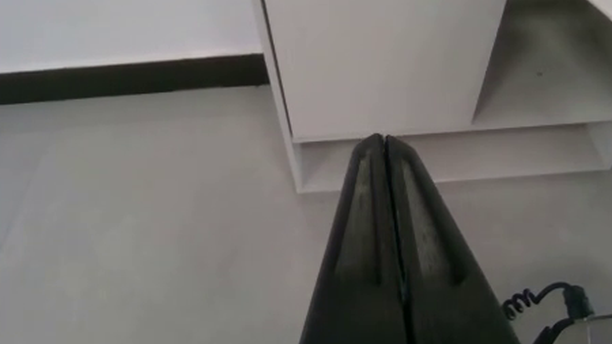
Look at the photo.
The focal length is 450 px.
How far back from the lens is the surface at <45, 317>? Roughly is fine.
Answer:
58 centimeters.
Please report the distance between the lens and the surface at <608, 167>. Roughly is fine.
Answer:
60 centimeters.
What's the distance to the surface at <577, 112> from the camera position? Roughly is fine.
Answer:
54 centimeters.
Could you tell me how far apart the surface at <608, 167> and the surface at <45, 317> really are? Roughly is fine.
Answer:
78 centimeters.
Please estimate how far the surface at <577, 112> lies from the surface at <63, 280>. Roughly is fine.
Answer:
70 centimeters.
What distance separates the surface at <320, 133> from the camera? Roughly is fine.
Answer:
55 centimeters.
